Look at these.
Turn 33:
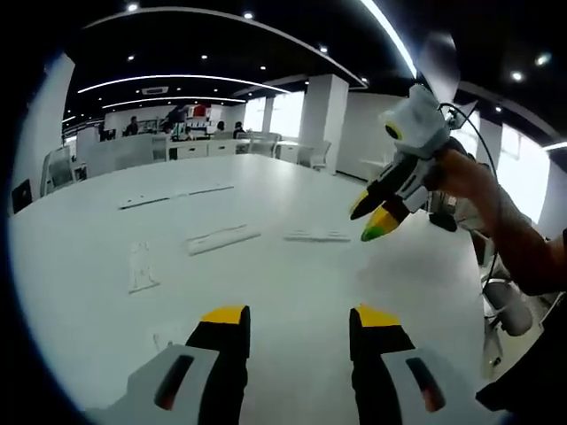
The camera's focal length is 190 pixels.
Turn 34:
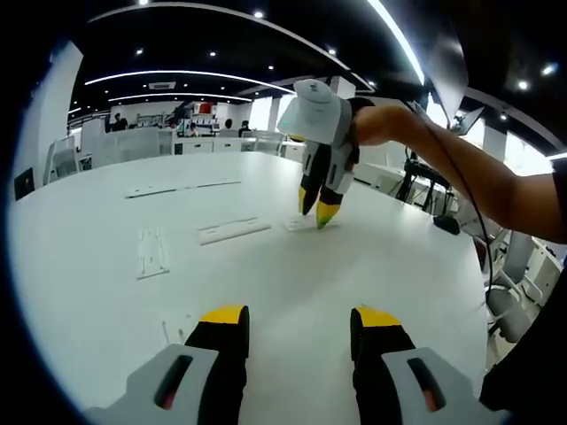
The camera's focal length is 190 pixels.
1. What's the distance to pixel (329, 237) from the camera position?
About 10.4 inches from the camera.
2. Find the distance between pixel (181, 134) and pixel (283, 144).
It's about 149.5 inches.
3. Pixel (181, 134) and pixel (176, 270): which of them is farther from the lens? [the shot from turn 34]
Pixel (181, 134) is the farther one.
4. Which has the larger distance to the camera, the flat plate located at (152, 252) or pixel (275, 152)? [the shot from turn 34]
Pixel (275, 152) is farther.
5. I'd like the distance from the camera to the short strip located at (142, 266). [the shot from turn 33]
I'd estimate 6.1 inches.
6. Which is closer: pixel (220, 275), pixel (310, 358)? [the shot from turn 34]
It's pixel (310, 358).
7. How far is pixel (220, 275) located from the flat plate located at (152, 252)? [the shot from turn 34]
3.5 inches or so.
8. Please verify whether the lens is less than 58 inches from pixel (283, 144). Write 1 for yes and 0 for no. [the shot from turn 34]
0
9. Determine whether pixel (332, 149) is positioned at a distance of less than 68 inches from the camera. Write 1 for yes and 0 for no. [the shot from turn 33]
0
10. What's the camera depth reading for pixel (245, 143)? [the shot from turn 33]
That's 97.0 inches.
